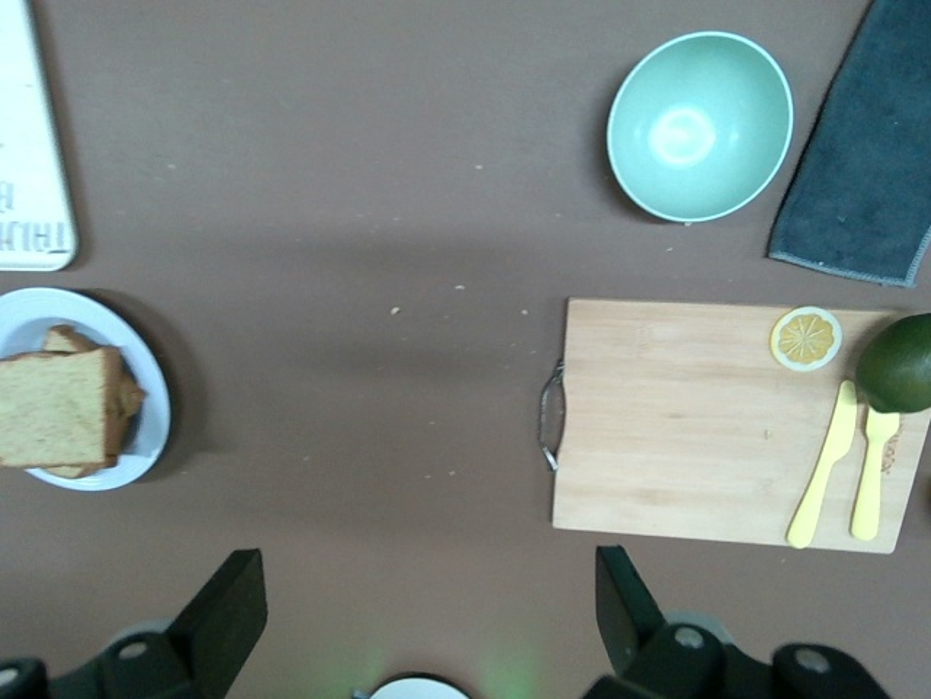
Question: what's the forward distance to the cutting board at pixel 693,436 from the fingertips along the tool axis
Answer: about 35.8cm

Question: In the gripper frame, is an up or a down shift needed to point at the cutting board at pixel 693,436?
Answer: down

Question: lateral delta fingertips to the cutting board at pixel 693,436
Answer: right 22.5cm

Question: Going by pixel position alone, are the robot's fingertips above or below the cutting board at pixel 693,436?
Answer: below

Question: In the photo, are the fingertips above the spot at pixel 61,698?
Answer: yes

